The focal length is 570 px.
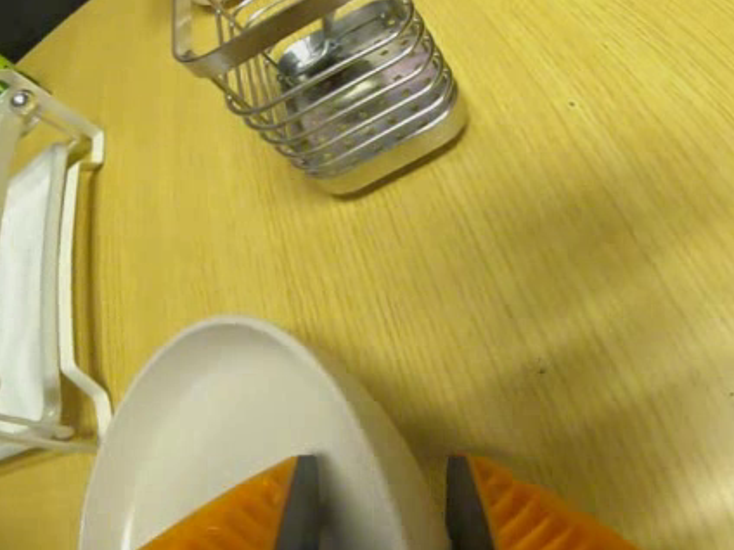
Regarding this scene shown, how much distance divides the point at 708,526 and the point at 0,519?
368 mm

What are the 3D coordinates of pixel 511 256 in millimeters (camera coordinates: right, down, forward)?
(48, -7, 186)

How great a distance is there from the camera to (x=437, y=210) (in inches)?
8.16

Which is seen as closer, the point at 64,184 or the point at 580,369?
the point at 580,369

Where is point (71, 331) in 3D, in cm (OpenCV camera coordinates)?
(-15.3, 3.5, 26.5)

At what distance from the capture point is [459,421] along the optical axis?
0.17 metres

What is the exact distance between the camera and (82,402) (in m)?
0.26

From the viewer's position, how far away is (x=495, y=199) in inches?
7.76

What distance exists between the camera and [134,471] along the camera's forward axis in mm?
214

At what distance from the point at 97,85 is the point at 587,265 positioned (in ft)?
1.35

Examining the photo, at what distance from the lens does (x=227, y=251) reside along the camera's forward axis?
25.4cm

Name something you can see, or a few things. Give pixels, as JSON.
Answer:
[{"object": "white plate", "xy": [210, 421]}, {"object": "silver wire basket", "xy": [340, 92]}]

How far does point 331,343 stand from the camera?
0.21 meters

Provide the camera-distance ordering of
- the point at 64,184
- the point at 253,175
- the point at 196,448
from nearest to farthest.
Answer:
the point at 196,448
the point at 253,175
the point at 64,184

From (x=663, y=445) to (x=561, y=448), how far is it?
0.03 meters

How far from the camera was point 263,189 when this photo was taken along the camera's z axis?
0.844 feet

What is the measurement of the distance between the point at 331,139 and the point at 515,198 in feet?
0.23

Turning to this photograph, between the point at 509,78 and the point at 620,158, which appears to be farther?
the point at 509,78
